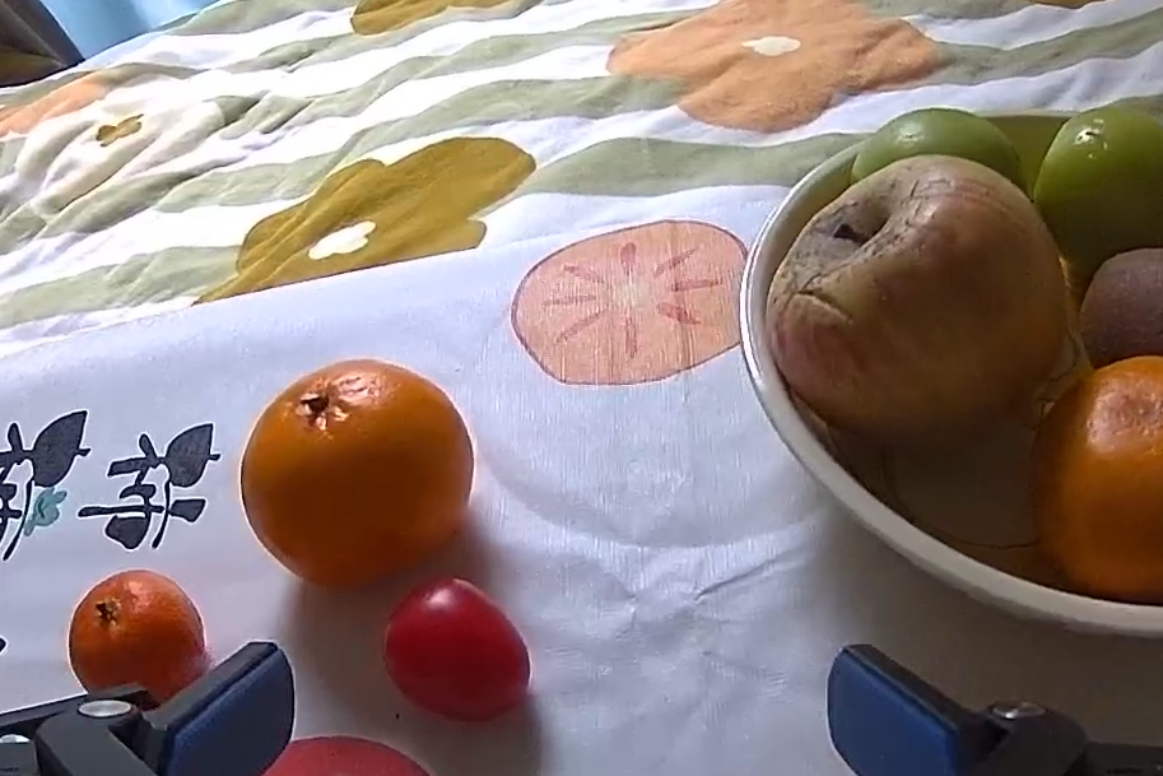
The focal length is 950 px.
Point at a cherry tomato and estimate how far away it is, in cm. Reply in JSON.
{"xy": [451, 646], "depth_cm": 20.7}
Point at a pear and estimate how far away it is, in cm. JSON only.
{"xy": [919, 306], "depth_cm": 18.6}
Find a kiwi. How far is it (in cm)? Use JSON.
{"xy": [1152, 301], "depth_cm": 20.2}
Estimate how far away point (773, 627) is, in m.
0.216
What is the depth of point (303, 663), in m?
0.237
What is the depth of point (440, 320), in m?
0.323
